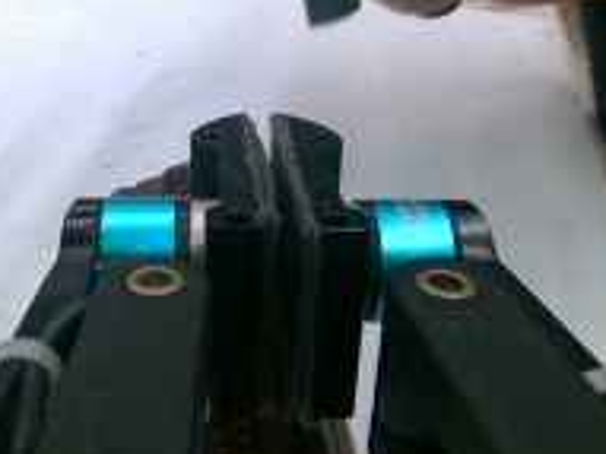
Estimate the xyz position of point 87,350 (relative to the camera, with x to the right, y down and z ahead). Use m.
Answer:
(-0.020, 0.011, 0.063)

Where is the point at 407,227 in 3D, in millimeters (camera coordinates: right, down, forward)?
(13, 0, 92)

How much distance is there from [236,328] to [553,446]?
0.041 m

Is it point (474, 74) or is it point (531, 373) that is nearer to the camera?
point (531, 373)

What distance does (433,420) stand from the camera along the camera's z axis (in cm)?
7.0

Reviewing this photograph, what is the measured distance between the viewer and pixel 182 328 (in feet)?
0.220

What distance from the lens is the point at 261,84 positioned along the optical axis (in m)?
0.374

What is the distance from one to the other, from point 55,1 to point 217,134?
379 mm

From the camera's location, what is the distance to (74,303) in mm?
77

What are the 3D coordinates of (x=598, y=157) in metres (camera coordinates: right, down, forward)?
(0.139, -0.035, 0.352)

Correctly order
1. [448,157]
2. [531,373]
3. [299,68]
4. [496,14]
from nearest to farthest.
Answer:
[531,373] → [448,157] → [299,68] → [496,14]

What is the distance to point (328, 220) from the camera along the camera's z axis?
3.35 inches

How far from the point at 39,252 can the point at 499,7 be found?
0.353m

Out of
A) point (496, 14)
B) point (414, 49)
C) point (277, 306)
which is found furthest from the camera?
point (496, 14)

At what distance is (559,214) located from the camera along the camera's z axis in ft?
1.040

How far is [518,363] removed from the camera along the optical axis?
67 mm

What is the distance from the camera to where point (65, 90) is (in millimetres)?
353

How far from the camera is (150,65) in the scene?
379mm

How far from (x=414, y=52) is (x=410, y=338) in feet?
1.210

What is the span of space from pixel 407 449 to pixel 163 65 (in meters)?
0.333

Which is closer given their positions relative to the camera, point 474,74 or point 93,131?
point 93,131

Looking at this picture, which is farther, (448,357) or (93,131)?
(93,131)

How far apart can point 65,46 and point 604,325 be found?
30.9cm
